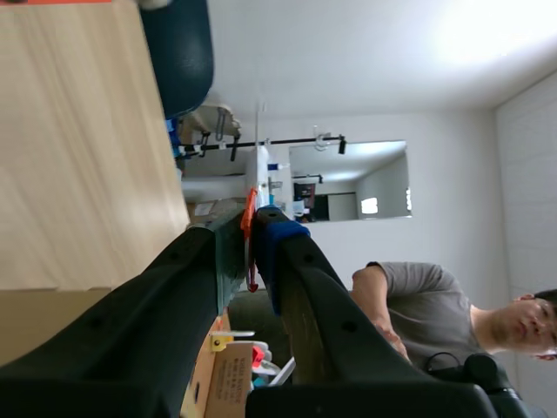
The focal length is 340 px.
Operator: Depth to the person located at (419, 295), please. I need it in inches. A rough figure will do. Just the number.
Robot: 39
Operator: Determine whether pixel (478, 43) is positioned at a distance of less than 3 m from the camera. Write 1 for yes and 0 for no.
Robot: 1
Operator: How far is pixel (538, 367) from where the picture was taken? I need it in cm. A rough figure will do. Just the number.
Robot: 228
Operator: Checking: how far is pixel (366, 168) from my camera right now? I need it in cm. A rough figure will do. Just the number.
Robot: 293
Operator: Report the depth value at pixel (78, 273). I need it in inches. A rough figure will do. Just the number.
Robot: 11
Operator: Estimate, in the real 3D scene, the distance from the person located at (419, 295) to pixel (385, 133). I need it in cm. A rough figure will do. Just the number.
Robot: 186
